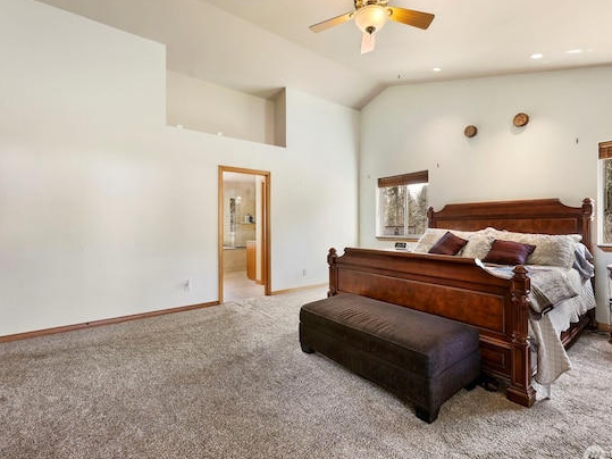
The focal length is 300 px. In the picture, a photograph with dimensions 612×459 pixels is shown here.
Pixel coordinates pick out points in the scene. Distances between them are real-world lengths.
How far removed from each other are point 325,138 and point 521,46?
3.30 m

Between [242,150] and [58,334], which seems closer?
[58,334]

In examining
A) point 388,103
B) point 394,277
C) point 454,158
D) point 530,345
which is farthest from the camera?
point 388,103

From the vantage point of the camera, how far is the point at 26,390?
2319 mm

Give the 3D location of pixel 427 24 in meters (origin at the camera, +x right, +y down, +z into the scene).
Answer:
(1.06, -1.77, 2.51)

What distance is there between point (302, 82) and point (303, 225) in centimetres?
247

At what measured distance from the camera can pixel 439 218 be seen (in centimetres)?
457

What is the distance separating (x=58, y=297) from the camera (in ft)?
11.6

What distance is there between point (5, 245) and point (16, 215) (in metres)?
0.33

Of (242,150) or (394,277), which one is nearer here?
(394,277)

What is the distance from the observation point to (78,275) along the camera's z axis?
3.62 metres

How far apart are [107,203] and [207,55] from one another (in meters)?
2.43

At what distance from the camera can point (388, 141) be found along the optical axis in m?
5.55

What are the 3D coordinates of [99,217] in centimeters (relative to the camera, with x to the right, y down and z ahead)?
(-243, -14, 371)

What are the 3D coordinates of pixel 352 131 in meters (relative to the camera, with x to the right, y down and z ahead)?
(0.99, -2.03, 6.12)

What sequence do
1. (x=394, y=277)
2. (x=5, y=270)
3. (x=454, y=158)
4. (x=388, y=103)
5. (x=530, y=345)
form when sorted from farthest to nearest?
1. (x=388, y=103)
2. (x=454, y=158)
3. (x=5, y=270)
4. (x=394, y=277)
5. (x=530, y=345)

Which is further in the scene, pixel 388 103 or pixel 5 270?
pixel 388 103

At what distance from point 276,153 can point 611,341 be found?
16.0ft

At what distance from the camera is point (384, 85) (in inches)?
212

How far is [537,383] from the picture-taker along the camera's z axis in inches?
76.2

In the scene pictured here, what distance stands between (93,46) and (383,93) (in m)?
4.44

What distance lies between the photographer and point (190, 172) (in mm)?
4323

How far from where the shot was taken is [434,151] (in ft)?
15.7
